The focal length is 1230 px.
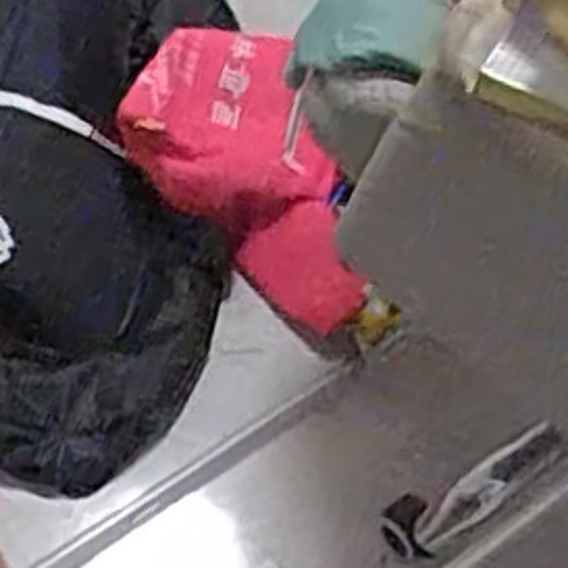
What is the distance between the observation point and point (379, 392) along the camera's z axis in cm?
127.5

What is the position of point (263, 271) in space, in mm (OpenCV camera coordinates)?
(-23, -13, 1340)

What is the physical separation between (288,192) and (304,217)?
1.33 inches

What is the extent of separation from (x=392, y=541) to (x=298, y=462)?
0.129 metres

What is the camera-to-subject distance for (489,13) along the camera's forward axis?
65.3cm

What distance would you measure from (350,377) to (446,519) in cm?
19.1

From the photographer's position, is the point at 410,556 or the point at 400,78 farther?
the point at 410,556

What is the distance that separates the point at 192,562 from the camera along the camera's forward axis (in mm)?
1190

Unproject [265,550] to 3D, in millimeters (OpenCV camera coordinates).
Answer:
(-19, 259, 1200)

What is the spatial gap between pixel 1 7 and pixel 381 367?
0.660 m

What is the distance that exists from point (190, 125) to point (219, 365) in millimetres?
259

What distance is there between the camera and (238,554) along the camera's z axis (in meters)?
1.200

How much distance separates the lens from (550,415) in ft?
3.913

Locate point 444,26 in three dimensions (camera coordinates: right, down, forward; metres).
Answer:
(0.087, -0.142, 0.690)

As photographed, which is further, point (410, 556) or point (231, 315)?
point (231, 315)

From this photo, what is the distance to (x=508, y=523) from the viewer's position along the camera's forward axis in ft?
3.501

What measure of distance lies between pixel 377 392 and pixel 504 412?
0.441ft

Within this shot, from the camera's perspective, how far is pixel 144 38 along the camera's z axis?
1.538 meters

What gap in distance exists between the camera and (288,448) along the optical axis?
127.4 cm

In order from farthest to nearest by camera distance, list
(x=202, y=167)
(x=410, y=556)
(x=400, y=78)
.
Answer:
1. (x=202, y=167)
2. (x=410, y=556)
3. (x=400, y=78)

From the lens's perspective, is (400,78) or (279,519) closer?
(400,78)

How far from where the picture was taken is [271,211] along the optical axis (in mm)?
1332

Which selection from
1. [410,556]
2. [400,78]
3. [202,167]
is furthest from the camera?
[202,167]
